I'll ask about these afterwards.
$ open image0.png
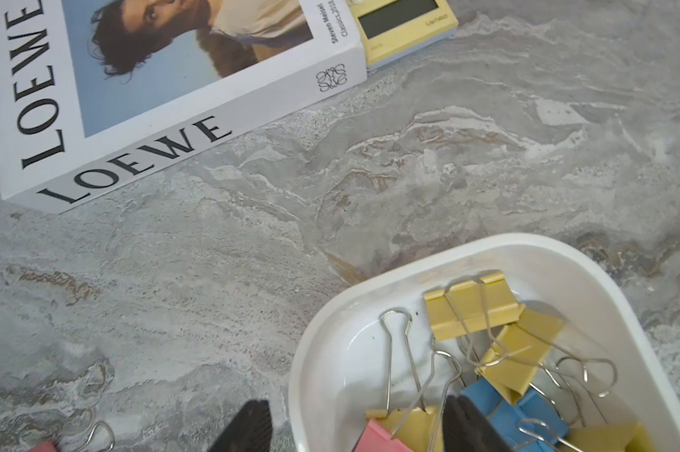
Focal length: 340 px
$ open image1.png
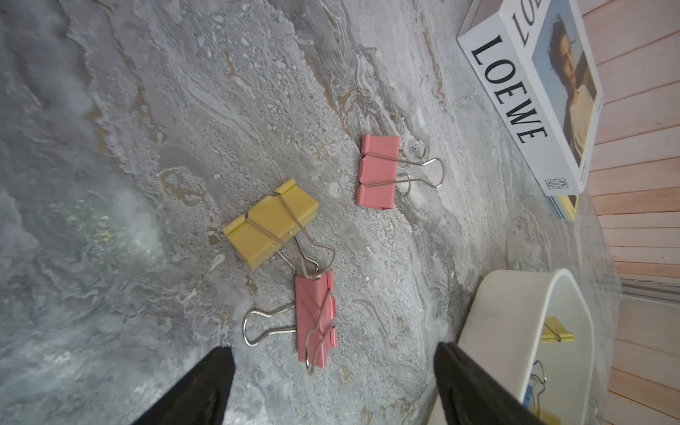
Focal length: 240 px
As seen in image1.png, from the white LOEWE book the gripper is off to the left.
